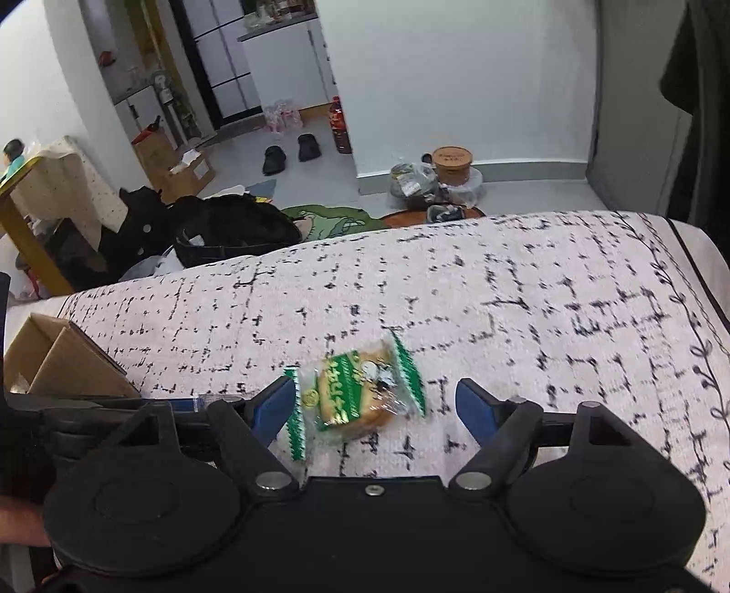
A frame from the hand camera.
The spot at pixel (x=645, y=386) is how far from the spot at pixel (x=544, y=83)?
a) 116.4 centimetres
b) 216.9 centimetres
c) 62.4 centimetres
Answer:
a)
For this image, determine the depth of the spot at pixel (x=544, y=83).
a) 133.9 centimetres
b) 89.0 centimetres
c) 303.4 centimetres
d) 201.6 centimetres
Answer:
b)
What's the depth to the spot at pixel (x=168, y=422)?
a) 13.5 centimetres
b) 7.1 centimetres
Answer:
b)
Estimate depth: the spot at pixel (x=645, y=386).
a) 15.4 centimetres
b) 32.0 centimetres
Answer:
a)
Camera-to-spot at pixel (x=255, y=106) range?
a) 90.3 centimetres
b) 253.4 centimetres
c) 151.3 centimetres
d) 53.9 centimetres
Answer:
b)
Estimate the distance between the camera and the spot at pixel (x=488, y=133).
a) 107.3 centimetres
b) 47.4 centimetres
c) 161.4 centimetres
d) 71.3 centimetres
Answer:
a)
